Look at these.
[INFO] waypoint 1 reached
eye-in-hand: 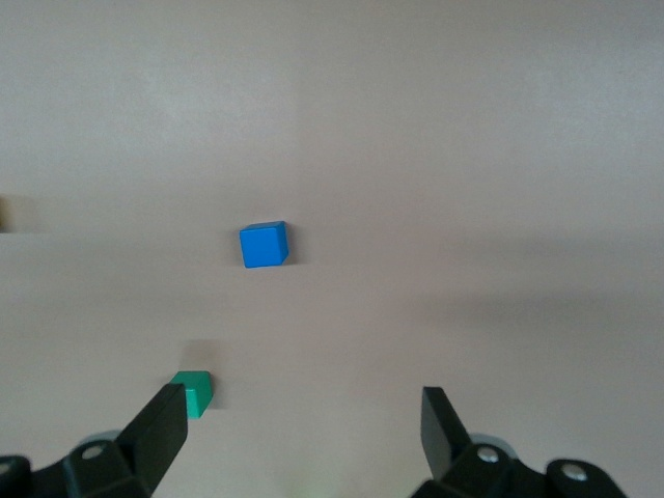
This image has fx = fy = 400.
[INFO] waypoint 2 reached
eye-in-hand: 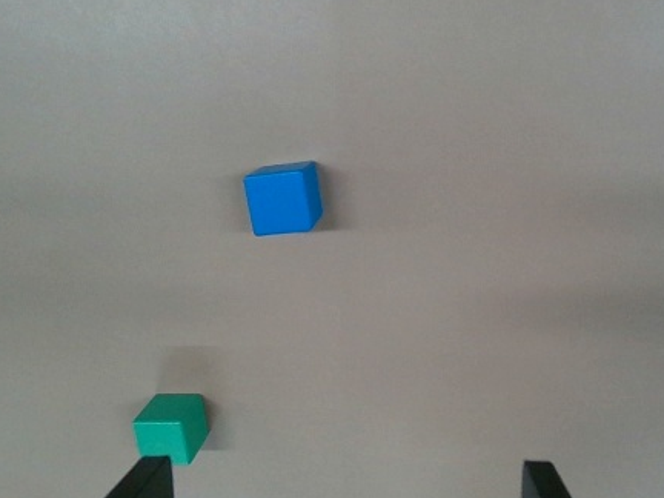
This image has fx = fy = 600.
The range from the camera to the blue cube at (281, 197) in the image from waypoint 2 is 47.4 cm.
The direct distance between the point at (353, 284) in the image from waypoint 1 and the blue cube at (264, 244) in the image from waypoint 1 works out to 13.9 cm.
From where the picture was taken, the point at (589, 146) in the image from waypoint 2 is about 47.0 cm away.
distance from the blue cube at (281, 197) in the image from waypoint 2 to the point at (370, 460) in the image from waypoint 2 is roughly 29.0 cm
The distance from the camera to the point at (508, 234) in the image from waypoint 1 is 52.8 cm.
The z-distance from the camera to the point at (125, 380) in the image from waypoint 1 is 62.2 cm.
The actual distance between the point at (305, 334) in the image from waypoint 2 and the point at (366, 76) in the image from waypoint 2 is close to 24.0 cm.
